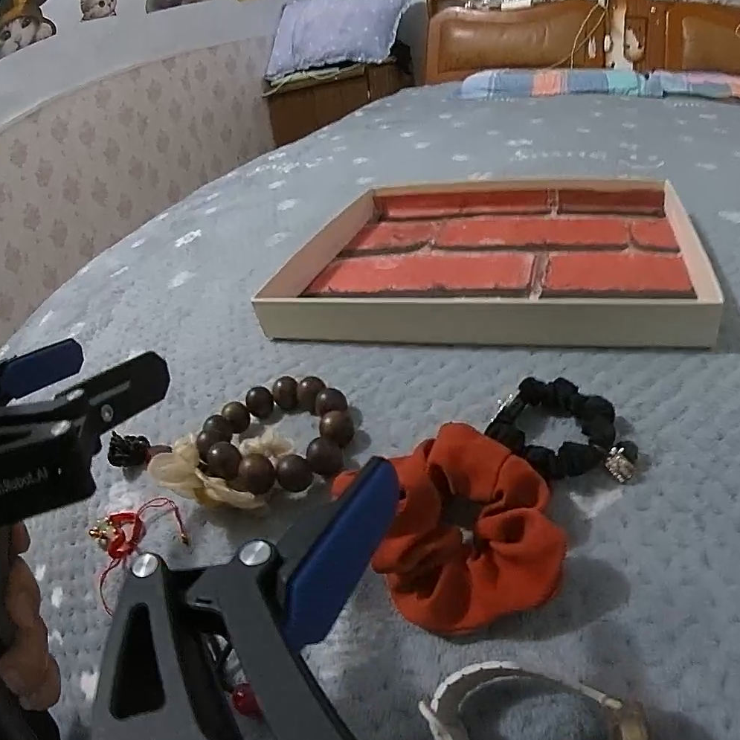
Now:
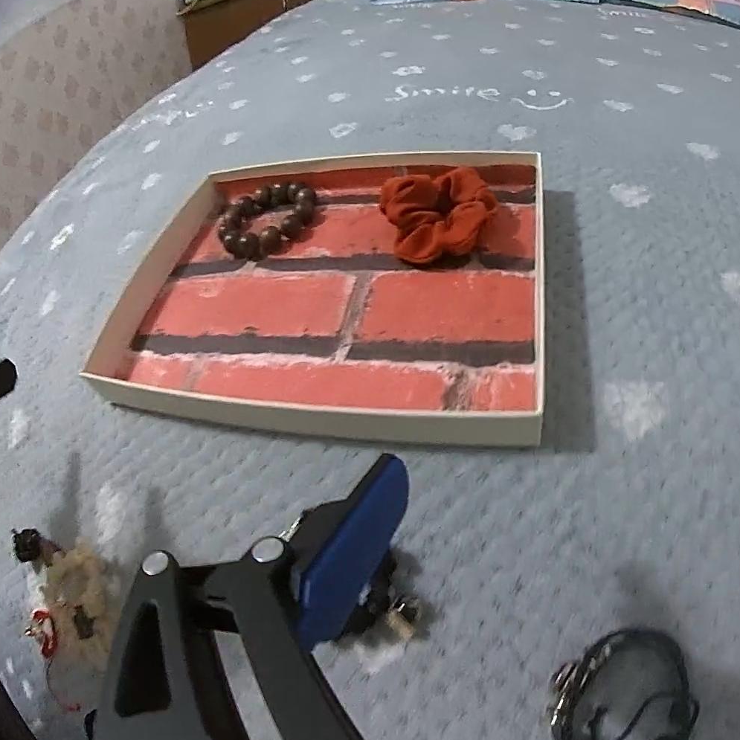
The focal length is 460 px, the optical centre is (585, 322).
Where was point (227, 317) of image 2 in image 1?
[410, 279]
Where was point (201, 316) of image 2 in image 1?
[380, 279]
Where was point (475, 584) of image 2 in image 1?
[682, 437]
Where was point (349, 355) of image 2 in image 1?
[541, 297]
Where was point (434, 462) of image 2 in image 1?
[632, 358]
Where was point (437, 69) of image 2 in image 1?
[544, 141]
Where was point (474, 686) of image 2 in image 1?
[693, 519]
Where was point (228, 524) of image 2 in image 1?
[427, 411]
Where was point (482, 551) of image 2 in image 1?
[684, 412]
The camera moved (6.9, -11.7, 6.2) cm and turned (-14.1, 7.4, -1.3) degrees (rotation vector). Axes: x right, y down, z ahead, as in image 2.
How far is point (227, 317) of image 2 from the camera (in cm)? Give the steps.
Same point in image 1: (410, 279)
Lens distortion: too large to triangulate
Depth by eye ~ 25.0 cm
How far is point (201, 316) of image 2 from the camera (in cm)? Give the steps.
Same point in image 1: (380, 279)
Lens distortion: too large to triangulate
Depth by eye ~ 24.7 cm
